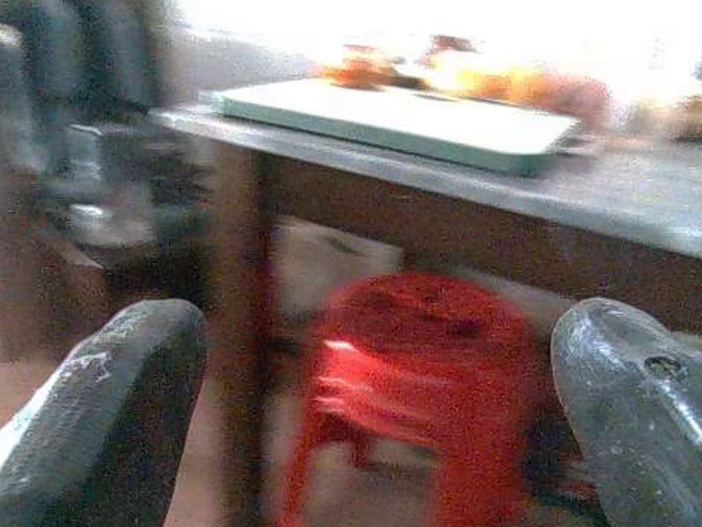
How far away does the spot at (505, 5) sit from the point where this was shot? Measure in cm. 108.5cm.
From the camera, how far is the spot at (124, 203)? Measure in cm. About 102.9cm from the camera.
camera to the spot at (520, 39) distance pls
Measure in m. The depth is 1.042m.
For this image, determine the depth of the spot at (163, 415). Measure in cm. I'd estimate 7.7cm.
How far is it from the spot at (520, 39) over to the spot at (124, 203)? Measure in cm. Straight line: 72.0cm.
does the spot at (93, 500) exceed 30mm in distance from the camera yes
